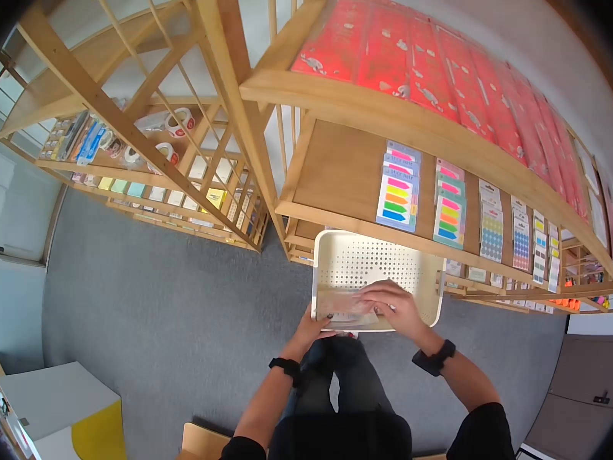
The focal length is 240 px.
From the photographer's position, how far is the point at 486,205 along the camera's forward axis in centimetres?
40.5

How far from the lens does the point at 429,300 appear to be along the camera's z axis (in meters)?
0.58

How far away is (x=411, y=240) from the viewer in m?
0.39

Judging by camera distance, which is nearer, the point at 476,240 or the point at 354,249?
the point at 476,240

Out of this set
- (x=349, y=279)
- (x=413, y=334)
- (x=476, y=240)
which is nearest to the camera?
(x=413, y=334)

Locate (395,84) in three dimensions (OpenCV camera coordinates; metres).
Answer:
(0.063, -0.104, 0.135)

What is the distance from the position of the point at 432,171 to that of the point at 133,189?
0.88m

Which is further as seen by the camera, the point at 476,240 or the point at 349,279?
the point at 349,279

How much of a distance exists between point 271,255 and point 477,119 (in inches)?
48.16

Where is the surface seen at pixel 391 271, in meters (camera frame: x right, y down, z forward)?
(0.245, 0.117, 0.641)

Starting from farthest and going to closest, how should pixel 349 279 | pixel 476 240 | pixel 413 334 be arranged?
1. pixel 349 279
2. pixel 476 240
3. pixel 413 334

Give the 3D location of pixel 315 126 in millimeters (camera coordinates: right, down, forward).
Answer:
(17, -198, 421)

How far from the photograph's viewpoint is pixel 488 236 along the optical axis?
392 millimetres

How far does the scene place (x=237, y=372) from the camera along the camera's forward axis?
108.8 cm

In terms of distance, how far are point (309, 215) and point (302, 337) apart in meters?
0.28

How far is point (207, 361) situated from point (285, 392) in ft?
3.22

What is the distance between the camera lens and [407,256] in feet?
2.10

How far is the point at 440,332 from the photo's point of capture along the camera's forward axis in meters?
1.24

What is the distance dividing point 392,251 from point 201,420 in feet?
4.82

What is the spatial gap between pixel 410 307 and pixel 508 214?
13.72 inches

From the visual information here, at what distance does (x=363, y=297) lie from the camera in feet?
1.33

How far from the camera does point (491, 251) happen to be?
38.8cm
